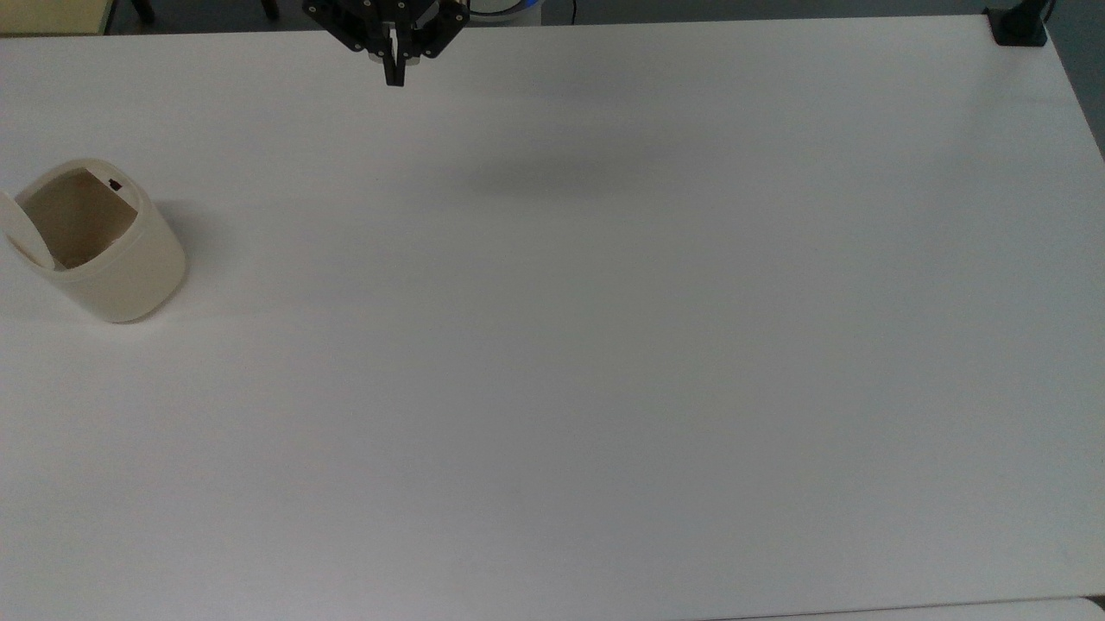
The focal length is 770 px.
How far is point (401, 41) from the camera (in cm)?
61.9
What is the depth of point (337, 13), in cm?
60.3
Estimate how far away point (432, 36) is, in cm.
61.4
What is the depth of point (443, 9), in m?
0.598
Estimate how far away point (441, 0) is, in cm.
58.9
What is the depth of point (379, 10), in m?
0.589
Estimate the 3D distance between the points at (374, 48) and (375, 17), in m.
0.041
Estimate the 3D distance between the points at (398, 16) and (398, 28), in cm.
1.4
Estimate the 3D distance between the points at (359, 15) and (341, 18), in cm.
2.0
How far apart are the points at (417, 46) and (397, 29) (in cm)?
3.1
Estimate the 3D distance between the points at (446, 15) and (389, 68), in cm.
7.8
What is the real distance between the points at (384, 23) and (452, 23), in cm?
5.4
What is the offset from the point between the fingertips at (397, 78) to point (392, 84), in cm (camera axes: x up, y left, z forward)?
-0.8, 0.3, -0.8
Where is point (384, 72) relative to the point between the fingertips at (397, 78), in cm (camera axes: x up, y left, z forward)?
0.0, 0.8, -1.6
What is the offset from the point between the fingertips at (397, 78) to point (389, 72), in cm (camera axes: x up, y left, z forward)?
-0.2, 0.2, -2.2
